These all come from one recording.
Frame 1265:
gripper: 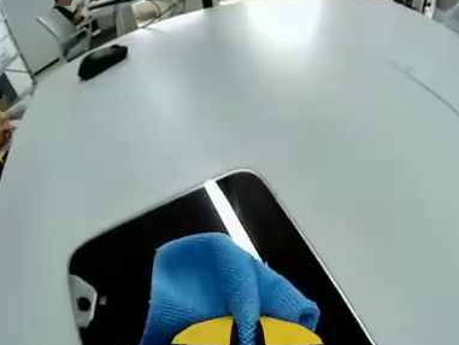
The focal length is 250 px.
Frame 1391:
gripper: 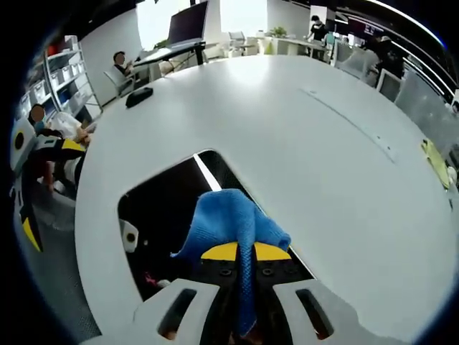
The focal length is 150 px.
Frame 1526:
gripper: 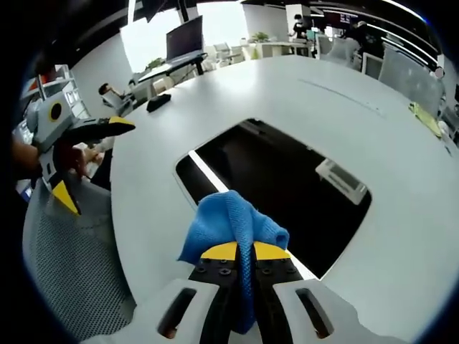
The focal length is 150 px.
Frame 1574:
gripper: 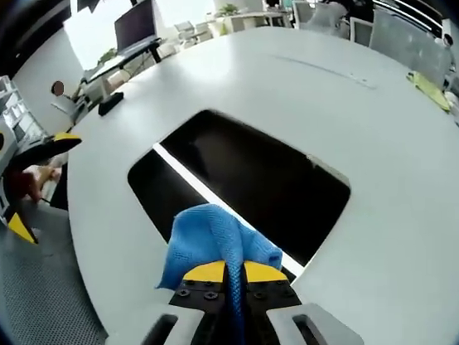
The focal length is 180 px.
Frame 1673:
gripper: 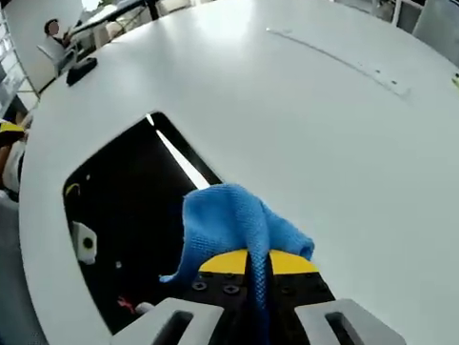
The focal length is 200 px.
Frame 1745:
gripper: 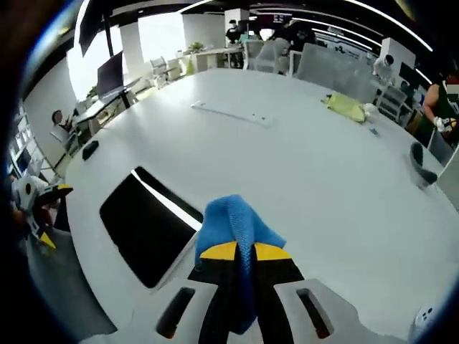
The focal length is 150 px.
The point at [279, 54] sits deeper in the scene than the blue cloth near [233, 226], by 1.36 meters.
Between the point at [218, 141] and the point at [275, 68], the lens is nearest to the point at [218, 141].
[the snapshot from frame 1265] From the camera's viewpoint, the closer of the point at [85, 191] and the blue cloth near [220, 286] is the blue cloth near [220, 286].
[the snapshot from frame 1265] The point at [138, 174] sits 0.21 meters from the camera.
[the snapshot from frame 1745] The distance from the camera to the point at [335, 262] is 0.17 meters.
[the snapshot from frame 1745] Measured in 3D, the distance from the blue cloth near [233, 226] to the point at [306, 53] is 1.02 meters.
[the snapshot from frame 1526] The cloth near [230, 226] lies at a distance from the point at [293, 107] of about 0.26 meters.
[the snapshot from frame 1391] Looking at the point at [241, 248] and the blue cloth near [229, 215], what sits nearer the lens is the point at [241, 248].
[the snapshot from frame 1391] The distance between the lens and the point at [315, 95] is 0.31 meters.
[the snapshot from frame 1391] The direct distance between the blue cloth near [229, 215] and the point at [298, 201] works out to 0.08 meters.
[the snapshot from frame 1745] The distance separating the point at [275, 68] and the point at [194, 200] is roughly 2.04 meters.
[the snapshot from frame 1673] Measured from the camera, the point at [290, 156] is 0.17 meters away.
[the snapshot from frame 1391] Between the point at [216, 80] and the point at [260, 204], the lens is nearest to the point at [260, 204].
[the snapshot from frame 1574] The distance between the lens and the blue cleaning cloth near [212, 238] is 0.12 meters.
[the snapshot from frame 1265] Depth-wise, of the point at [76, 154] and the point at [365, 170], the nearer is the point at [365, 170].
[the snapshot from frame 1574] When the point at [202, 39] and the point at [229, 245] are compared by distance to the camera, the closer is the point at [229, 245].
